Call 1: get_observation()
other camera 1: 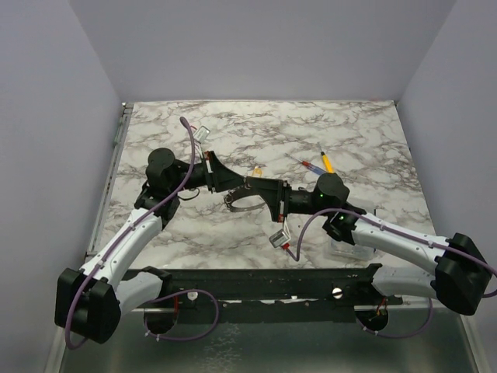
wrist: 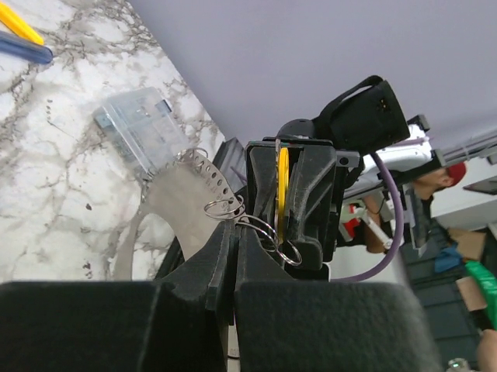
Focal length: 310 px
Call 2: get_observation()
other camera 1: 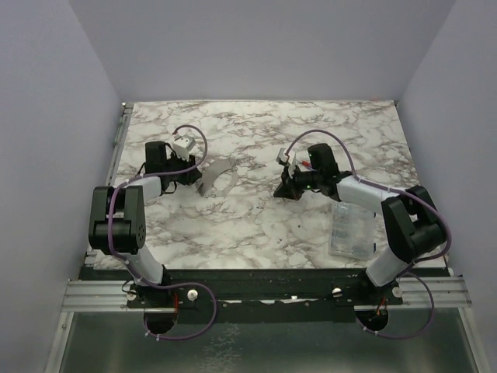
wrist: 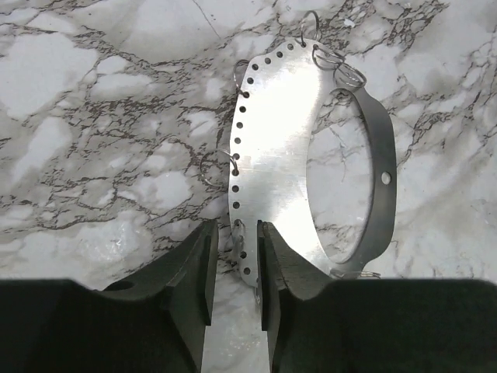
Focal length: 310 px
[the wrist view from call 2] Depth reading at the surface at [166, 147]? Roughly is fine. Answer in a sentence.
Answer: The surface at [166, 147] has a depth from the camera of 7 inches.
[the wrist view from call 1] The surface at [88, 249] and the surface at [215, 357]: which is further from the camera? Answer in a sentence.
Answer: Of the two, the surface at [88, 249] and the surface at [215, 357], the farther is the surface at [88, 249].
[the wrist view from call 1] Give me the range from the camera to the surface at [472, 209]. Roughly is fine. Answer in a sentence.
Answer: From where the picture was taken, the surface at [472, 209] is about 107 inches away.
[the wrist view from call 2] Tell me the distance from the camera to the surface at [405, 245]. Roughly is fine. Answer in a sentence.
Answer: Relative to the camera, the surface at [405, 245] sits at a depth of 8 inches.
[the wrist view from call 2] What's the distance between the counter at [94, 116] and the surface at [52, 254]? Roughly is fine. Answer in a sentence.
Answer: As the crow flies, the counter at [94, 116] to the surface at [52, 254] is 3 inches.
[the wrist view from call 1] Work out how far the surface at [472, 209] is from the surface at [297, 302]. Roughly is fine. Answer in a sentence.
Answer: The surface at [297, 302] lies at a distance from the surface at [472, 209] of about 132 inches.
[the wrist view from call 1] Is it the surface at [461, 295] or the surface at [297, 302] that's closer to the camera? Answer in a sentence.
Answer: Of the surface at [461, 295] and the surface at [297, 302], nearest the camera position is the surface at [297, 302].
